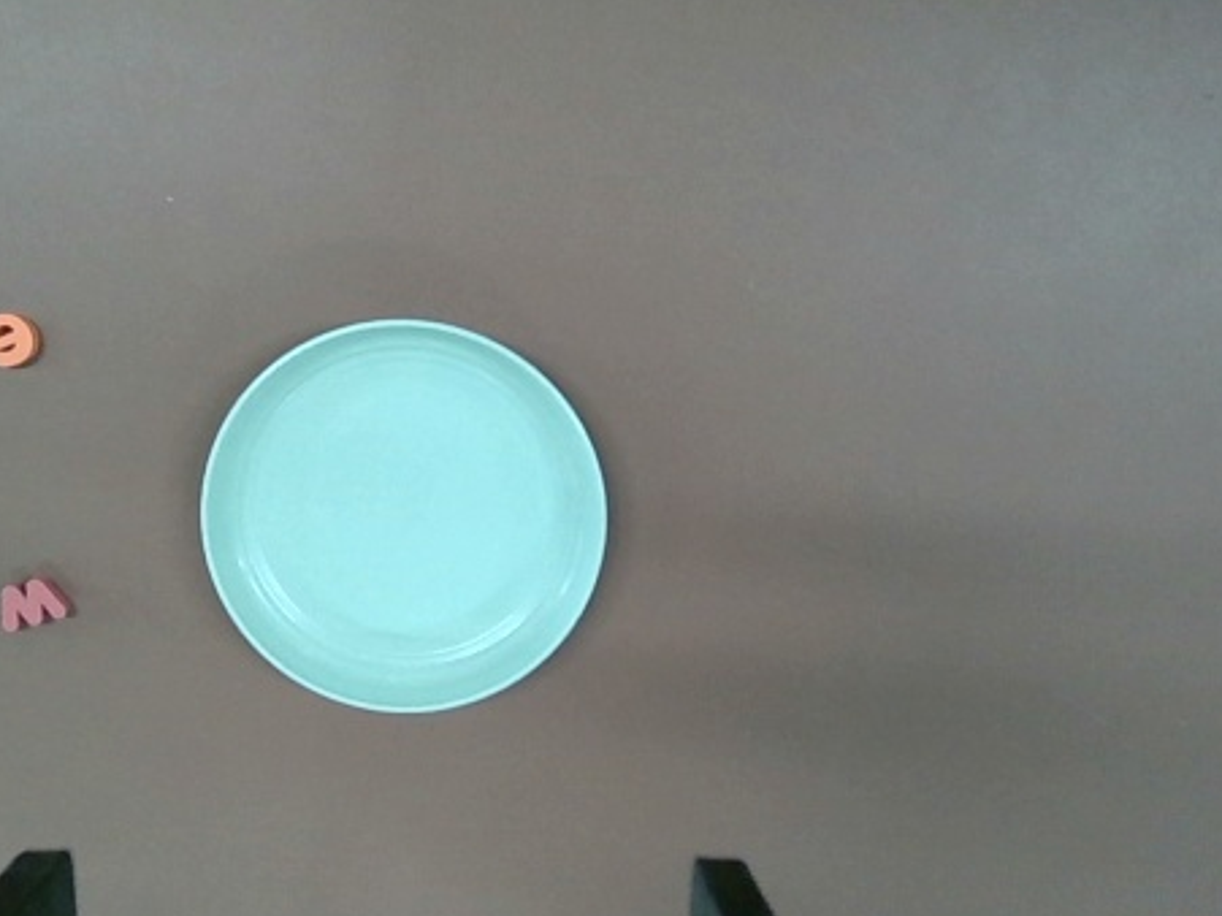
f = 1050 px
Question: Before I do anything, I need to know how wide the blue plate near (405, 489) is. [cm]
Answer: About 19.9 centimetres.

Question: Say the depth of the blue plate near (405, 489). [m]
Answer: About 0.530 metres.

